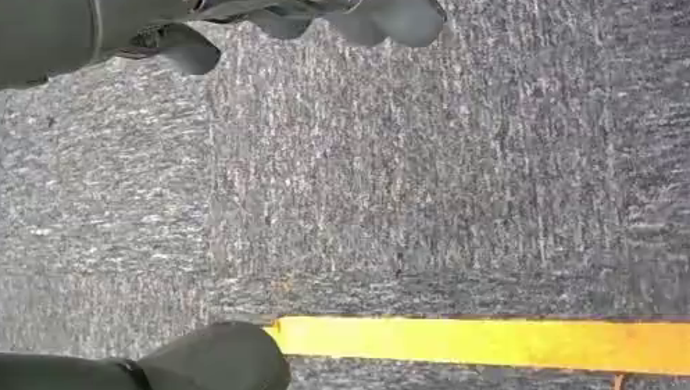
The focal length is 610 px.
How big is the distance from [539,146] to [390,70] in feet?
0.572

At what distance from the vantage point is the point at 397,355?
0.622 meters

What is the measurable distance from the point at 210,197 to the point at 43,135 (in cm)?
35.6

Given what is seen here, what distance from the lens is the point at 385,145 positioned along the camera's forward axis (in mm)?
649

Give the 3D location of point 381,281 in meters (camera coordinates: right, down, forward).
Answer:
(0.036, 0.089, 0.637)

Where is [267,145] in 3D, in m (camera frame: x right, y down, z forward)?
(-0.094, -0.060, 0.715)

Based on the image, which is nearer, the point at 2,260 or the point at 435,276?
the point at 435,276

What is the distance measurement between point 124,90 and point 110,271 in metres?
0.257

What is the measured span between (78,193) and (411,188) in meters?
0.510

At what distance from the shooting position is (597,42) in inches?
22.31

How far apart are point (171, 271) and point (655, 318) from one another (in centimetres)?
53.3

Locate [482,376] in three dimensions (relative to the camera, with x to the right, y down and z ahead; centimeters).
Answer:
(12.7, 17.0, 58.4)

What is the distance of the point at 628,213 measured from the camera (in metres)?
0.544

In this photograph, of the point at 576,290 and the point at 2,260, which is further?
the point at 2,260

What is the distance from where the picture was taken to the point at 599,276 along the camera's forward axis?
549 mm

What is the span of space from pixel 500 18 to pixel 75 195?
24.75 inches

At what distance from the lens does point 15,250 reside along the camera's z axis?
2.972 ft

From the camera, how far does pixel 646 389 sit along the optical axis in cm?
52.6

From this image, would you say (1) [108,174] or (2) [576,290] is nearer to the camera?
(2) [576,290]

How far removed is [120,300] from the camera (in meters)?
0.798

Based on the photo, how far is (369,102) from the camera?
66.1 centimetres
